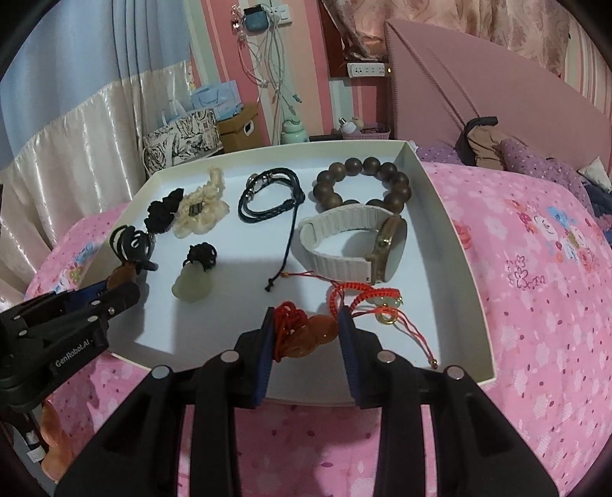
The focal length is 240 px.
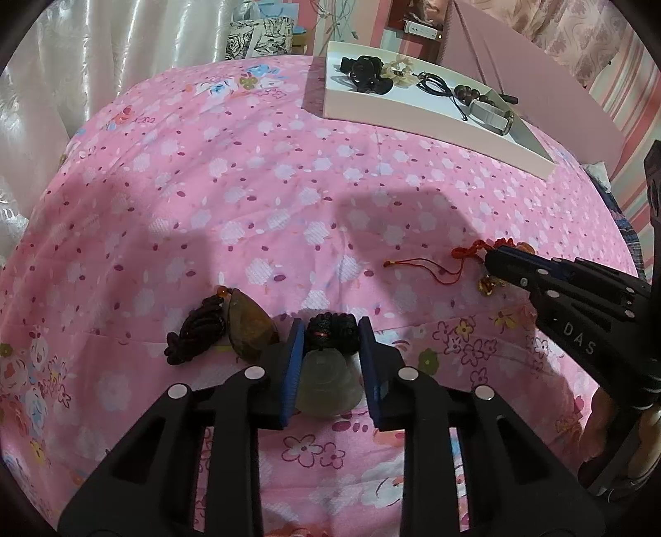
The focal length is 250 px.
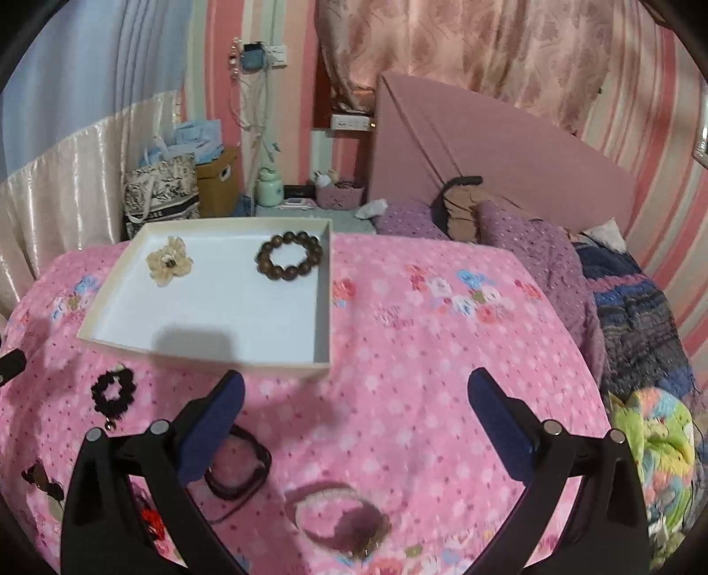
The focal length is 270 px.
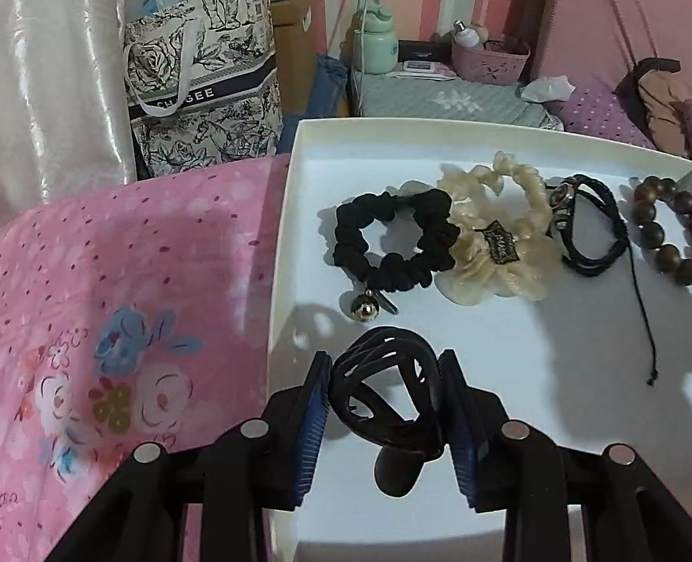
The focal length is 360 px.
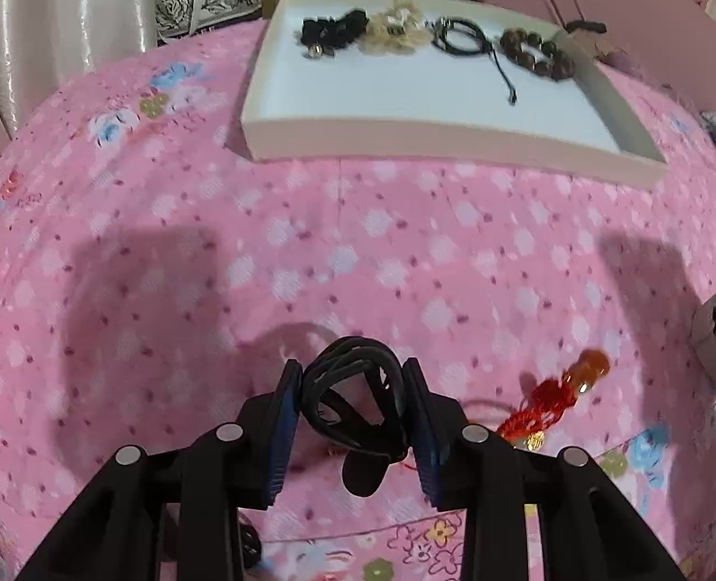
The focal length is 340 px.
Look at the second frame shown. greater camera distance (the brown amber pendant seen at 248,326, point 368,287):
point 368,287
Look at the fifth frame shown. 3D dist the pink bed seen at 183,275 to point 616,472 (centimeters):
25.6
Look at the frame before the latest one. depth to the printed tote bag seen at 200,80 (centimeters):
44.5
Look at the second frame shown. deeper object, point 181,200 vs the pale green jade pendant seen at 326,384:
point 181,200
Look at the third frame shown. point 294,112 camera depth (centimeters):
86.5
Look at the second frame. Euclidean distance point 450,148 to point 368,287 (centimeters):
19.7
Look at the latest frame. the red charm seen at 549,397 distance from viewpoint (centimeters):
14.2
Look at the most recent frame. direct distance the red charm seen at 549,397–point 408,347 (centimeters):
7.6
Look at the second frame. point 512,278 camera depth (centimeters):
13.1
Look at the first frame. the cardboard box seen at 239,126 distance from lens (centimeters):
69.8
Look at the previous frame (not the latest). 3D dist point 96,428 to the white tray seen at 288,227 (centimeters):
14.5
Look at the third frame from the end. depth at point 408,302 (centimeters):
32.6
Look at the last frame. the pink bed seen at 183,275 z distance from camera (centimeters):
16.1
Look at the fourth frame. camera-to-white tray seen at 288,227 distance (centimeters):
17.2
